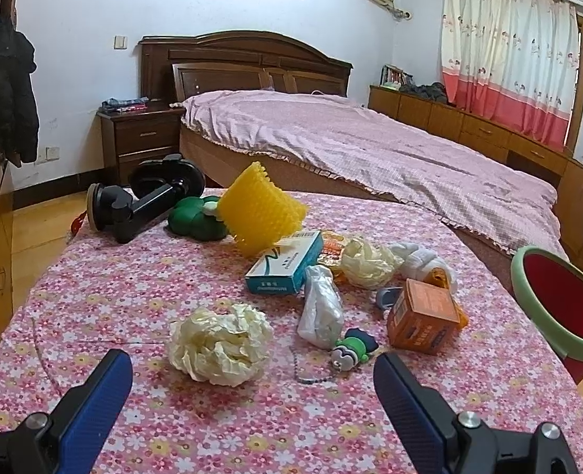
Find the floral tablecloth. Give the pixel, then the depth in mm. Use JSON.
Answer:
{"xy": [259, 469], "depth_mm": 155}

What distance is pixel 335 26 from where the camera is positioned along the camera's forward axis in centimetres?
265.0

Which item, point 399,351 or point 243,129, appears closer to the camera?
point 399,351

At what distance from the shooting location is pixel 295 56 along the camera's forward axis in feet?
8.04

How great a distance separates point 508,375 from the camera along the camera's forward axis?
23.7 cm

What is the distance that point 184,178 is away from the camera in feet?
1.39

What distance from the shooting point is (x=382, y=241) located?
0.43 m

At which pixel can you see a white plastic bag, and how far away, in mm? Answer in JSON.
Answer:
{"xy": [320, 308], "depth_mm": 254}

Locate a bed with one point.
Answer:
(364,148)

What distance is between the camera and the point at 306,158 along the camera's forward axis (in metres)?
1.18

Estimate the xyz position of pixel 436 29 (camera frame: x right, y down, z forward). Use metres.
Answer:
(1.710, -2.382, 2.862)

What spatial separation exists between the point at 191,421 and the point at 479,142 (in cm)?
331.7

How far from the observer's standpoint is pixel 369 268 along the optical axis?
0.30m

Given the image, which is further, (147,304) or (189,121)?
(189,121)

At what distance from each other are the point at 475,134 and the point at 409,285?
314.8cm

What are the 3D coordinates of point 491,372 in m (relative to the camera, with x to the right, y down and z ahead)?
(0.192, 0.119, 0.241)

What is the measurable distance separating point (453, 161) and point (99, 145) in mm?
2045

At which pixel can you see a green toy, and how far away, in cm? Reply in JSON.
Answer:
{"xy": [196, 219], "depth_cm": 37.0}

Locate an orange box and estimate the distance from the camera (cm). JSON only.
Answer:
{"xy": [424, 322], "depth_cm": 24.2}

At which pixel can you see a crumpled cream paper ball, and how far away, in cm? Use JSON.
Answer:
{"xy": [220, 343], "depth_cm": 19.0}

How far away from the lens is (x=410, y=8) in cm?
298.1

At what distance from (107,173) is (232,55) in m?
1.22

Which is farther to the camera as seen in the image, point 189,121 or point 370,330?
point 189,121
